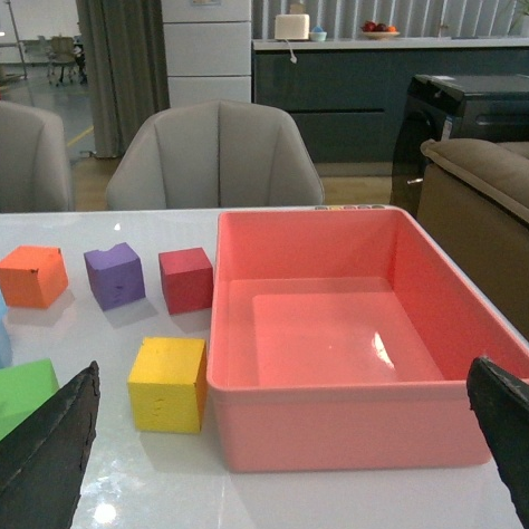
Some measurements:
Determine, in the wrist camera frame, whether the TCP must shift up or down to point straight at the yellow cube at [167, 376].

down

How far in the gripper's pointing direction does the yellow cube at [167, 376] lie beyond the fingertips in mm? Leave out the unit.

209

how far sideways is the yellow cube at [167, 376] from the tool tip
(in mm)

62 to the left

